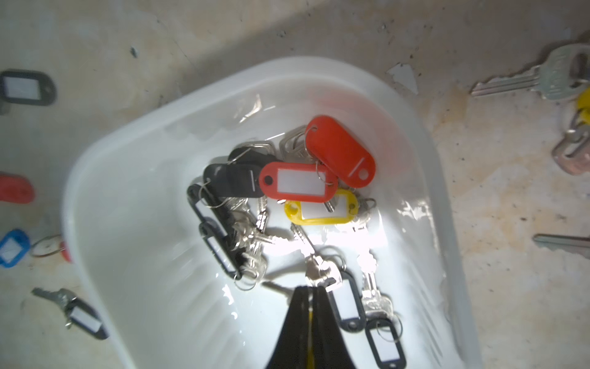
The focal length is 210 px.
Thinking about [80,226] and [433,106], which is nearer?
[80,226]

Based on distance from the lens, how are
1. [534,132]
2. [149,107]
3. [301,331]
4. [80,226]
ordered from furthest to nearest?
[149,107] → [534,132] → [80,226] → [301,331]

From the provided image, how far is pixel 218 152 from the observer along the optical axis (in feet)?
0.460

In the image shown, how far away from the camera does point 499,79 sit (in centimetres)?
11.1

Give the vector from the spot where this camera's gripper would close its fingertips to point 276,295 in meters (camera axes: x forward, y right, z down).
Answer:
(0.066, -0.020, 0.032)

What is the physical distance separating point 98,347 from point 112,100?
232mm

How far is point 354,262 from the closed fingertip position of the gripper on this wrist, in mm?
61

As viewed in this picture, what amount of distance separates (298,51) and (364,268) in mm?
138

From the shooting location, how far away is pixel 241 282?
6.43 inches

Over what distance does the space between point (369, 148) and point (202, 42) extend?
12.2 cm

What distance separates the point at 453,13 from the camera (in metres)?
0.108

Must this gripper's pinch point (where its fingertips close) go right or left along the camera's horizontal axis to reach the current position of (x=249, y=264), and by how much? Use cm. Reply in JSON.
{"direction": "left", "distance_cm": 3.9}

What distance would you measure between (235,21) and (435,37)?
11.5 centimetres

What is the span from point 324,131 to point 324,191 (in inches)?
1.31

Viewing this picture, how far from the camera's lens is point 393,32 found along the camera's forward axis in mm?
114

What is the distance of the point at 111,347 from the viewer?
208 millimetres

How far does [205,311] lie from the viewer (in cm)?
16.0

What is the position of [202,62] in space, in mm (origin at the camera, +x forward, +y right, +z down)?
(133, -64, -71)

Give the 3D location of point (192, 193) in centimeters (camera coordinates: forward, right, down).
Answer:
(14.6, -7.7, 0.8)

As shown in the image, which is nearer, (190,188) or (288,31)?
(288,31)

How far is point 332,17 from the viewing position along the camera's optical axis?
117 millimetres

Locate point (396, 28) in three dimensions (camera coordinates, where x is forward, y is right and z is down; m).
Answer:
(0.113, 0.052, -0.078)

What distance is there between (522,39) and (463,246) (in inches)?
4.37

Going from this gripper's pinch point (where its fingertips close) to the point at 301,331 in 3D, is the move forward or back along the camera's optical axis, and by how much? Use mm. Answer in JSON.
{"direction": "back", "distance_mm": 28}

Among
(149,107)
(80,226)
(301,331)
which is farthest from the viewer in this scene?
(149,107)

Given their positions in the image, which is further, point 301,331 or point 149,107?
point 149,107

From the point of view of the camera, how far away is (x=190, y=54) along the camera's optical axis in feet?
0.438
